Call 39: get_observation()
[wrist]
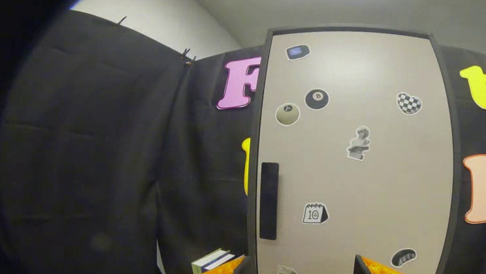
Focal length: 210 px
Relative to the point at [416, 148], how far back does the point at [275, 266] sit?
around 64 mm
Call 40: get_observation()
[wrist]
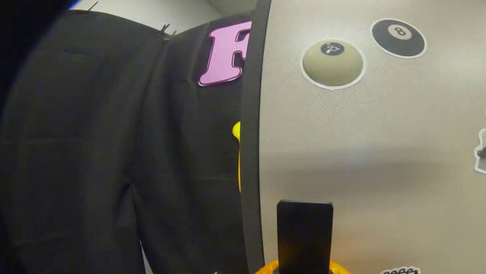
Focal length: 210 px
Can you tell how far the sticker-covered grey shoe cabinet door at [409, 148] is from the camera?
around 105 mm
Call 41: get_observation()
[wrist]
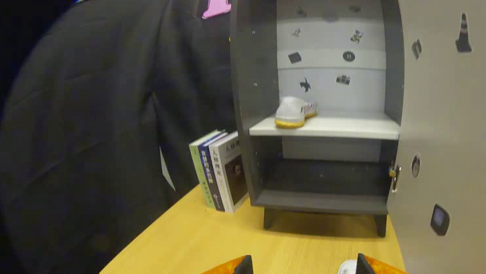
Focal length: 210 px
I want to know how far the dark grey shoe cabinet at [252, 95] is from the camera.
around 486 mm
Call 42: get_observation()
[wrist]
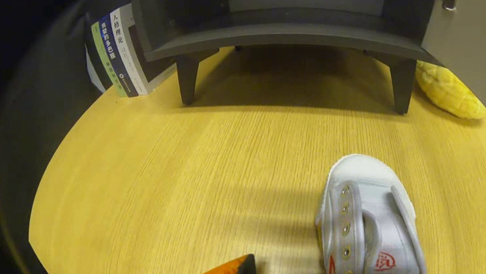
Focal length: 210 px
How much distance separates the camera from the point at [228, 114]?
around 314 mm
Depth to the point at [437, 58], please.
around 130 mm
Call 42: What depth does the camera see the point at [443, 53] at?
around 119 mm
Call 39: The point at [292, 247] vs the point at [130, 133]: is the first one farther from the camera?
no
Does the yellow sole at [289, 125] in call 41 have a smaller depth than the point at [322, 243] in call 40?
no
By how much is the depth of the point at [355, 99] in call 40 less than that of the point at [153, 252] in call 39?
803 mm
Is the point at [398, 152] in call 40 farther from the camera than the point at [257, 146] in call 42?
no
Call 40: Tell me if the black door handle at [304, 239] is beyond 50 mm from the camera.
yes
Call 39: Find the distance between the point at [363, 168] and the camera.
around 292 mm
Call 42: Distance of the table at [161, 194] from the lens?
around 235 mm
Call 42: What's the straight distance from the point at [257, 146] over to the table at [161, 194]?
around 134 mm
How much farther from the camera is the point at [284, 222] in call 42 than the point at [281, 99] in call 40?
35 mm
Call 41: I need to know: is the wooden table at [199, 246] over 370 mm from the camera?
yes
